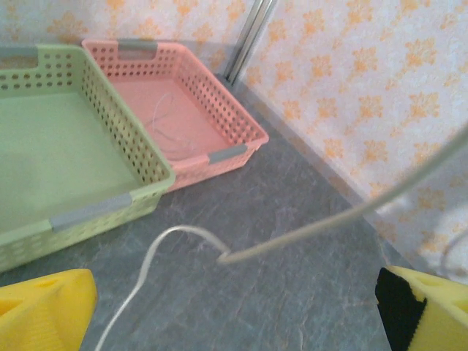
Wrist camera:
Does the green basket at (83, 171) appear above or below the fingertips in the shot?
In the shot, the green basket at (83, 171) is above the fingertips.
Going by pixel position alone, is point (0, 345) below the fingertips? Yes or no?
Yes.
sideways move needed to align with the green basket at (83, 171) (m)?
Roughly 0.212 metres to the left for the green basket at (83, 171).
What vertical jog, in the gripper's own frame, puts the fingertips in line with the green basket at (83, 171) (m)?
In the gripper's own frame, the vertical correction needed to align with the green basket at (83, 171) is 0.097 metres down.
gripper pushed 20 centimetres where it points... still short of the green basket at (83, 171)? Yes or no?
Yes.
